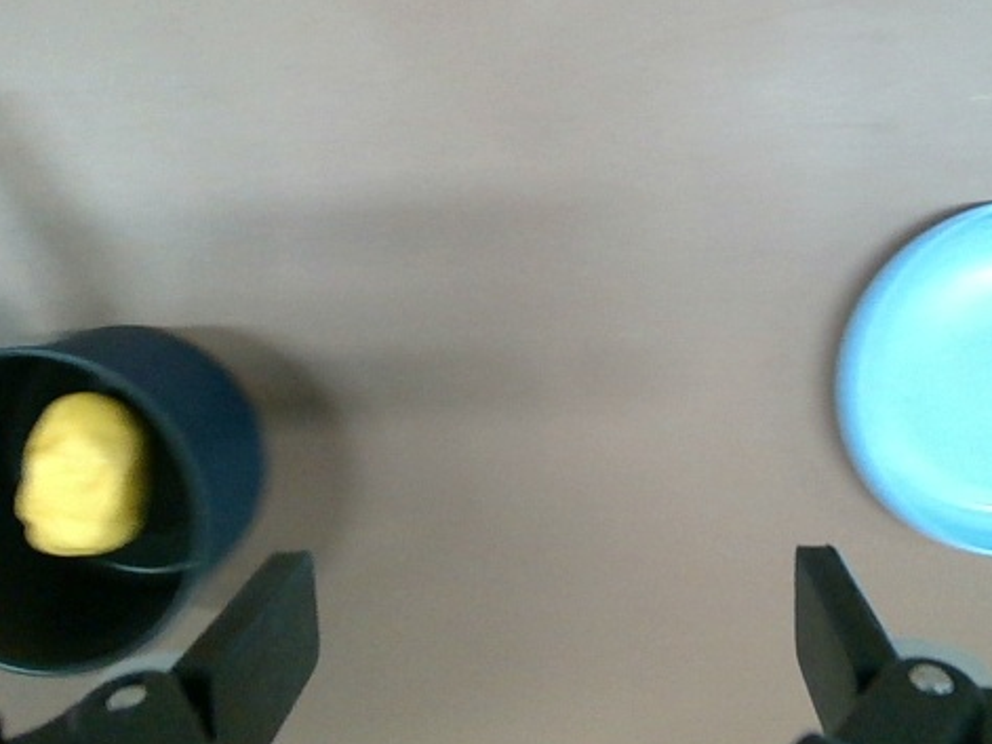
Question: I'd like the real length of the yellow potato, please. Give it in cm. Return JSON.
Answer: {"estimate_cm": 8.2}

